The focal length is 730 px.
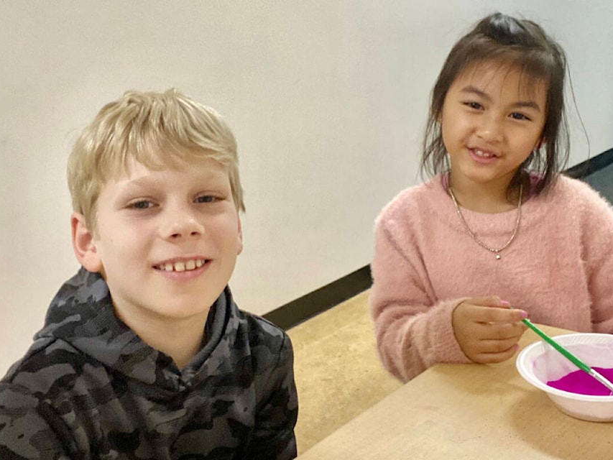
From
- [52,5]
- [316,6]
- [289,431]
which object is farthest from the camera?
[316,6]

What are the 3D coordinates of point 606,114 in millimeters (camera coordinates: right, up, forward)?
(1740, 668, 4288)

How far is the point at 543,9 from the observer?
143 inches

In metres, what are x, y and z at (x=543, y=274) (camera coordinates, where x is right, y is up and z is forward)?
(0.42, -0.08, 1.31)

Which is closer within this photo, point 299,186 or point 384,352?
point 384,352

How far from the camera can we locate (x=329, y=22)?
2.47 m

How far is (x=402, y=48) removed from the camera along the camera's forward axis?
2824mm

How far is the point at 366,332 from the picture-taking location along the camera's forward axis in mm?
2594

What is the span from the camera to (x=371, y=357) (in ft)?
7.94

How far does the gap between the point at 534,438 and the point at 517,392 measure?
11cm

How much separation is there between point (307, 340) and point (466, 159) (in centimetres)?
136

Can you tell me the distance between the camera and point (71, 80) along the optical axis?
175 centimetres

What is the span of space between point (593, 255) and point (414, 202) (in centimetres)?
33

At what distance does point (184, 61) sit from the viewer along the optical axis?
6.58 ft

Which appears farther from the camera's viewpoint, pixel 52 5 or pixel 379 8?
pixel 379 8

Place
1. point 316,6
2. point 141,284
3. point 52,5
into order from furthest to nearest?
point 316,6 → point 52,5 → point 141,284

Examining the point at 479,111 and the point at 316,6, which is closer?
the point at 479,111

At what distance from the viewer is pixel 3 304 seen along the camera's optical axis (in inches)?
68.2

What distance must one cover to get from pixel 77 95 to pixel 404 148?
1524 millimetres

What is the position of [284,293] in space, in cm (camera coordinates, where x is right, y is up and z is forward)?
(-8, -22, 253)

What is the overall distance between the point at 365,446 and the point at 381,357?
1.49 ft

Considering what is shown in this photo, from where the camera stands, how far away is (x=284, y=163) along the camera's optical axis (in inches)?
94.9

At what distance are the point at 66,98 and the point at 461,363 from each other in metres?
1.19
